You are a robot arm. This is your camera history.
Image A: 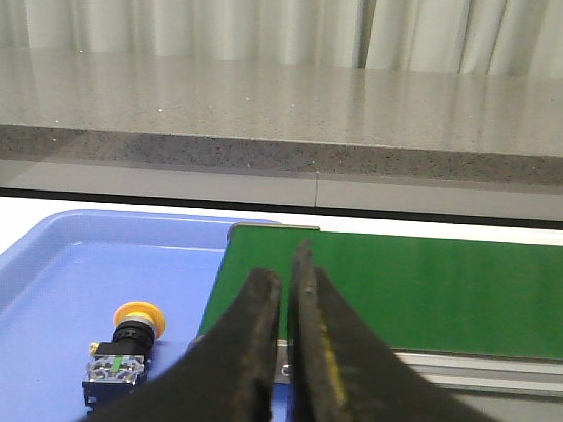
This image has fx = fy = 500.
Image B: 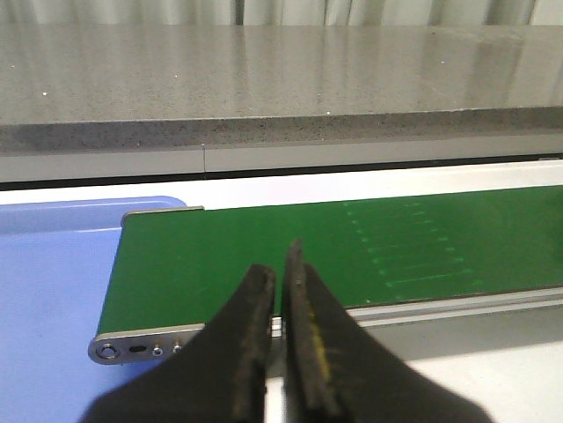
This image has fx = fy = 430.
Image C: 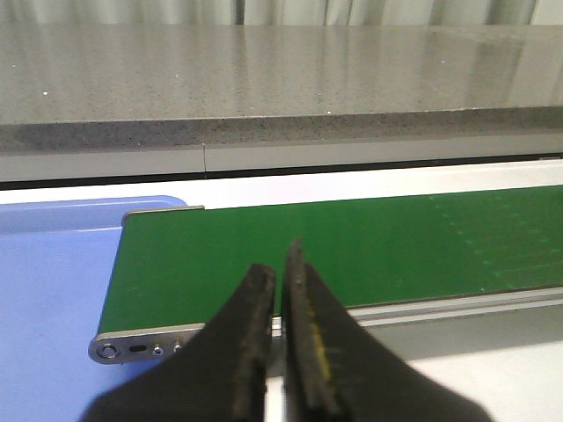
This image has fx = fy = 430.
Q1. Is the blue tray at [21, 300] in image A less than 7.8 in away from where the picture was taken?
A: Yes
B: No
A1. B: No

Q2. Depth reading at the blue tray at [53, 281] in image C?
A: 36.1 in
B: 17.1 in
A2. B: 17.1 in

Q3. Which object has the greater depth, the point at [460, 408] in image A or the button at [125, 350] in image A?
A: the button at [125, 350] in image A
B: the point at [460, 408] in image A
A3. A: the button at [125, 350] in image A

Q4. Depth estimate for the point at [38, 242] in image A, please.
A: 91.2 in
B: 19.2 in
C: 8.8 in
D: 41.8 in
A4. B: 19.2 in

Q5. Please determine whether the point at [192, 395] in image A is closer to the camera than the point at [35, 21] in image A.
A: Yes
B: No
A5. A: Yes

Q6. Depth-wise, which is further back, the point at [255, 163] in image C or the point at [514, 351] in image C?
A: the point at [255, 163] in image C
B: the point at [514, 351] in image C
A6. A: the point at [255, 163] in image C

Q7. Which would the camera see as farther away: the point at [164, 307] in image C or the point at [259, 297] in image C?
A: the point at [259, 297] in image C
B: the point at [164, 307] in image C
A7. B: the point at [164, 307] in image C

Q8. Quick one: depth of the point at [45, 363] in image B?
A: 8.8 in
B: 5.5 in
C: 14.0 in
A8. C: 14.0 in

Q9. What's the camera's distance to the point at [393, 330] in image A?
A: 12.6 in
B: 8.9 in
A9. A: 12.6 in

